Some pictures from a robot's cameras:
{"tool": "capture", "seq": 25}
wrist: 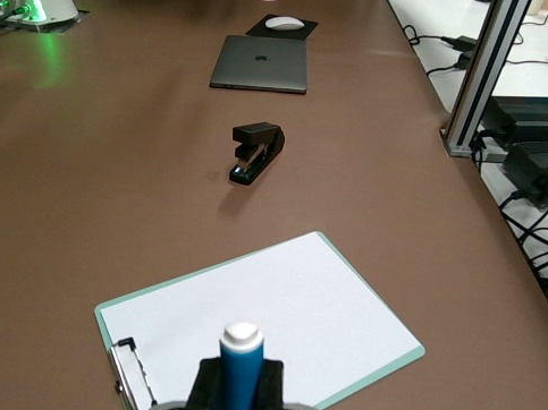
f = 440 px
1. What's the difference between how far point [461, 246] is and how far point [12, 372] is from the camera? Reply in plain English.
Along the optical axis, point [461, 246] is offset behind point [12, 372] by 7.6 in.
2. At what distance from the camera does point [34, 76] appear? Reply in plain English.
Relative to the camera, point [34, 76] sits at a depth of 37.4 in.
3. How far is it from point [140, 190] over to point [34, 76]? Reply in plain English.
From point [140, 190] to point [34, 76] it is 19.4 in.
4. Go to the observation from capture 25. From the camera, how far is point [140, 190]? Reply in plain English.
The camera sees point [140, 190] at a depth of 26.3 in.
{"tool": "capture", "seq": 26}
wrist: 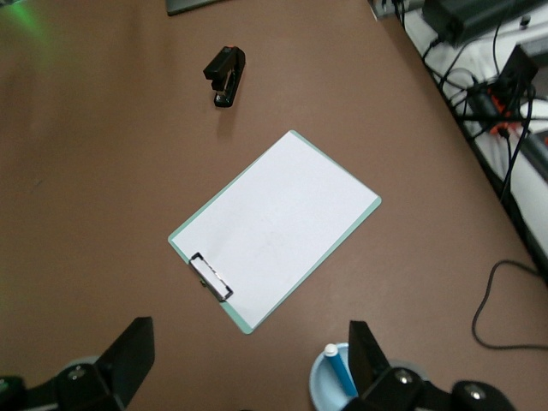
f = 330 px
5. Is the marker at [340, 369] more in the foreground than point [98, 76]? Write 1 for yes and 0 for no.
1
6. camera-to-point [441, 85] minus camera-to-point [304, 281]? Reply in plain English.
The front-to-back separation from point [304, 281] back to point [441, 85] is 4.5 in.
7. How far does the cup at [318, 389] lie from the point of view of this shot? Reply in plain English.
From the viewpoint of this photo, the cup at [318, 389] is 16.0 in away.
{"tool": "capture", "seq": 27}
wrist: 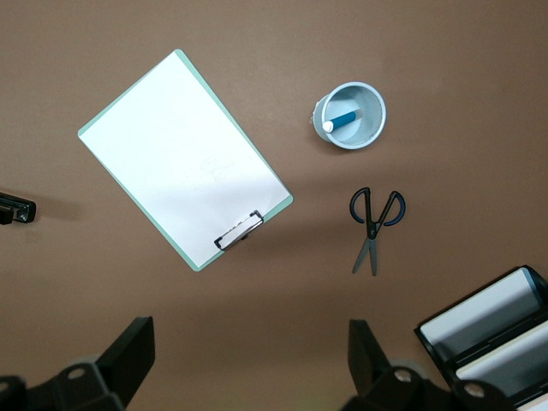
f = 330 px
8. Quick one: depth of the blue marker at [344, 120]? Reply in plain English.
The depth of the blue marker at [344, 120] is 20.4 in.
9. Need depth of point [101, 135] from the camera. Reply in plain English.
The estimated depth of point [101, 135] from the camera is 21.4 in.
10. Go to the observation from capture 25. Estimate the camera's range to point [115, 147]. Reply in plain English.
The estimated depth of point [115, 147] from the camera is 29.7 in.
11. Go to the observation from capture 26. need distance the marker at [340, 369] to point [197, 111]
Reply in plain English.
The vector from the marker at [340, 369] to point [197, 111] has a length of 21.7 in.
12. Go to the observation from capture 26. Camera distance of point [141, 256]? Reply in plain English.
Relative to the camera, point [141, 256] sits at a depth of 22.8 in.
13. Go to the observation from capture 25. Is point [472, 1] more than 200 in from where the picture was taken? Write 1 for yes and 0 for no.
0
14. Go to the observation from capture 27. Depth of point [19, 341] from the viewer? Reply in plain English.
From the lens, point [19, 341] is about 24.3 in away.
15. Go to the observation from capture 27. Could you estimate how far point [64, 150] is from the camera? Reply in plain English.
Along the camera's viewing axis, point [64, 150] is 21.6 in out.
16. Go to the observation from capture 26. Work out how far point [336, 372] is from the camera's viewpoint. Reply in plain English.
The image puts point [336, 372] at a depth of 15.7 in.
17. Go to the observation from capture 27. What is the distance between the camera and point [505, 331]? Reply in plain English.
Point [505, 331] appears at a camera distance of 22.9 in.
